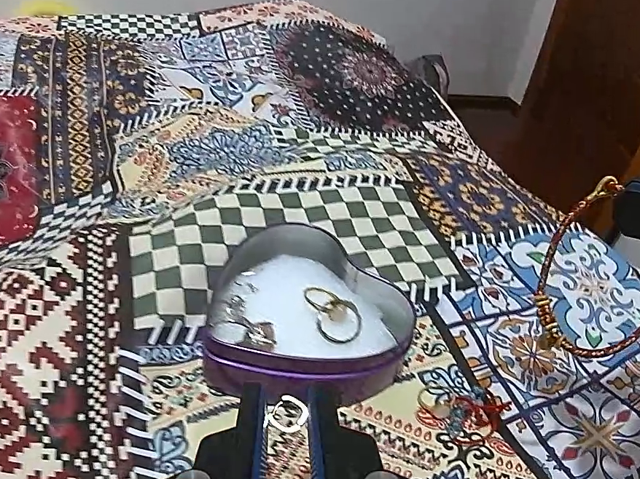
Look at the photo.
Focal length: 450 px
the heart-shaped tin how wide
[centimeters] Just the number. 9.5
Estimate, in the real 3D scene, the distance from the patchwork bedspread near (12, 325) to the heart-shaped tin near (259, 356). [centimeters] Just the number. 14.0
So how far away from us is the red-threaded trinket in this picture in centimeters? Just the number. 20.3
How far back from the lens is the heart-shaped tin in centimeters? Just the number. 18.3
